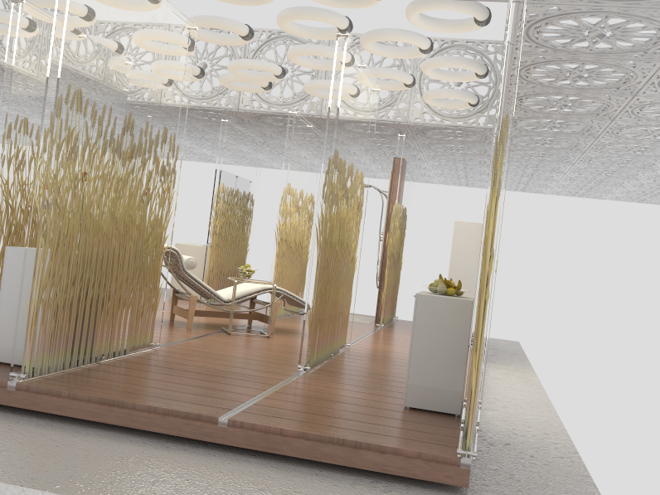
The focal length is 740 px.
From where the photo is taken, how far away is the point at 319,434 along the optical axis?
12.3 feet

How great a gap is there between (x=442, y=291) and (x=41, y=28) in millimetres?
3867

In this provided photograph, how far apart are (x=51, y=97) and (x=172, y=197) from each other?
1.71 metres

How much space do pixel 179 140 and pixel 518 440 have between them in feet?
11.0

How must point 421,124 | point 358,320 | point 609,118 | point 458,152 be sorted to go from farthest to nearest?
point 458,152
point 358,320
point 421,124
point 609,118

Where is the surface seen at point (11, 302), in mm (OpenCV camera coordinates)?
(-1966, 337, 4521)

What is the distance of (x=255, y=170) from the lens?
11.8 m

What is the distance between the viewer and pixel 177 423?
3.84 metres

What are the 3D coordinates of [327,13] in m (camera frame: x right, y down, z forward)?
(-0.03, -2.11, 6.61)

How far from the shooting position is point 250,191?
1165 cm

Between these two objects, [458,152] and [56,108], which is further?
[458,152]

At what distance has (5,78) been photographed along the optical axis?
18.6 ft

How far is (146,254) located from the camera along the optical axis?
545 centimetres

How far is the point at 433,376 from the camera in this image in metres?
4.61

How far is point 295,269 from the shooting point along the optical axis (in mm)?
9930

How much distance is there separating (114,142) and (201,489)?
251 cm

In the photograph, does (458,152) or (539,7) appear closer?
(539,7)

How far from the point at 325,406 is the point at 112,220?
1883mm

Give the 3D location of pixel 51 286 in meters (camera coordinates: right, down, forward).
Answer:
(-1.63, 0.23, 4.29)

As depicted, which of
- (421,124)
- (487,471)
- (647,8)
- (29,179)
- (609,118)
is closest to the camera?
(487,471)

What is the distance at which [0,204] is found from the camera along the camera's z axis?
5.68m

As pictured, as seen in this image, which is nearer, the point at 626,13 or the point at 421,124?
the point at 626,13

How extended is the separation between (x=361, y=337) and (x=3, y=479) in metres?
5.60
